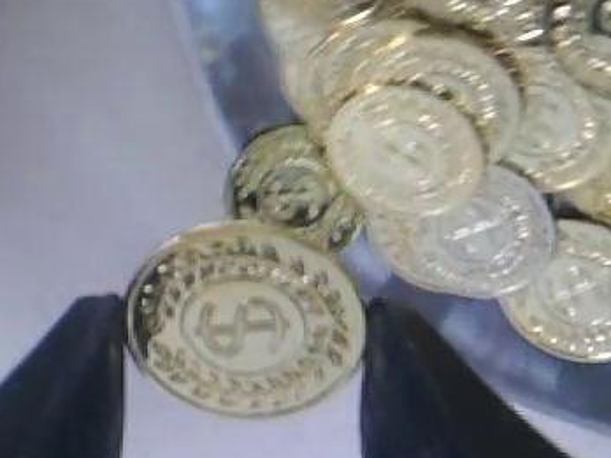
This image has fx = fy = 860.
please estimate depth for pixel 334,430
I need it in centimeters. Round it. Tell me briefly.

Pixel 334,430 has a depth from the camera of 26 centimeters.

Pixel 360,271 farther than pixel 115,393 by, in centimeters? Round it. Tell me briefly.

The extra depth of pixel 360,271 over pixel 115,393 is 11 centimeters.

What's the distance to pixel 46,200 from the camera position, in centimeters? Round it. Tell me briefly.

From the lens, pixel 46,200 is about 26 centimeters away.

